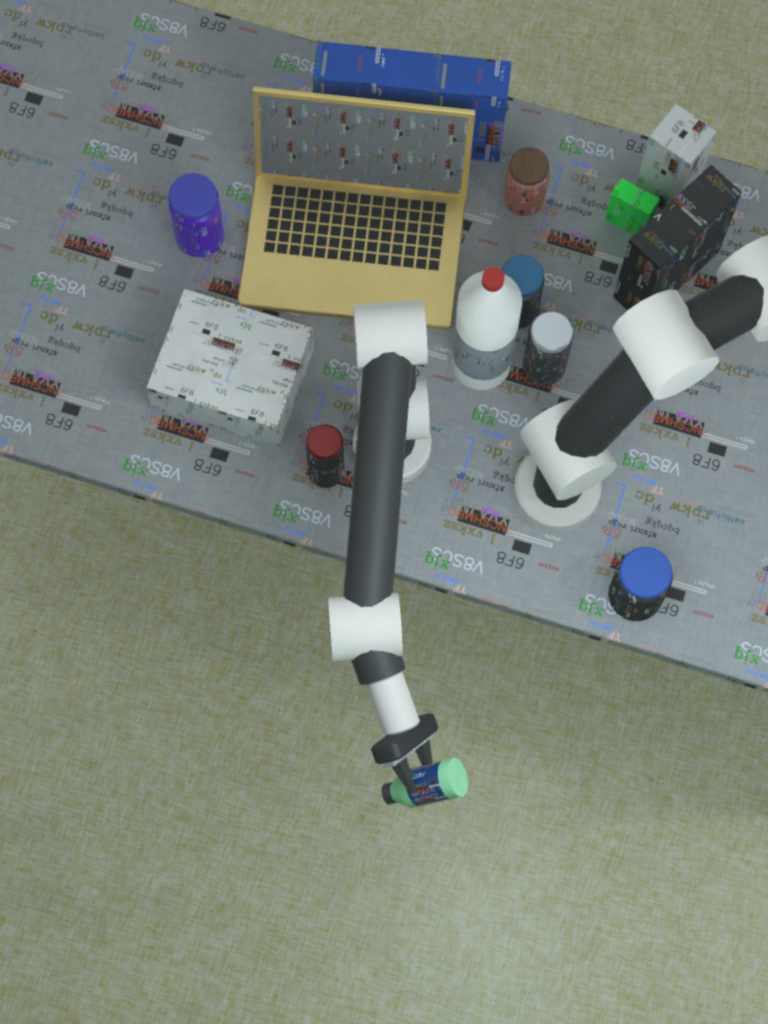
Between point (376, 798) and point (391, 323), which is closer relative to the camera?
point (391, 323)

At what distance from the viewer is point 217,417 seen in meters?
3.04

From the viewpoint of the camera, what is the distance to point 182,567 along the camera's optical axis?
382.9cm

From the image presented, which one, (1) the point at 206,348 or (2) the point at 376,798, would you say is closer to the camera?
(1) the point at 206,348

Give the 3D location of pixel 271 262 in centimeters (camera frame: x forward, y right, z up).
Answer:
(315.3, -16.8, 37.2)

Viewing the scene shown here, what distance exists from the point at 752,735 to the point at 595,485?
90.8cm

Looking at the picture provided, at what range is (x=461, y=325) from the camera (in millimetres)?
2927

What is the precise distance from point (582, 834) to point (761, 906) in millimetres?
331

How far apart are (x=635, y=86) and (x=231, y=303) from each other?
4.558 ft

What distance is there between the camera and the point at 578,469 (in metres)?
2.83

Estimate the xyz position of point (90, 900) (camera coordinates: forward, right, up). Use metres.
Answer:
(3.651, -0.507, -0.671)

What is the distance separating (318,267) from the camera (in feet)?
10.34

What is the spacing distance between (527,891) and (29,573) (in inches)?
41.59

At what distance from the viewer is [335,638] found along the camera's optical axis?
278.8 cm

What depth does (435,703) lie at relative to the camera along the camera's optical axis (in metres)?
3.76

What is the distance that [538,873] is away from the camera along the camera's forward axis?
3671 mm
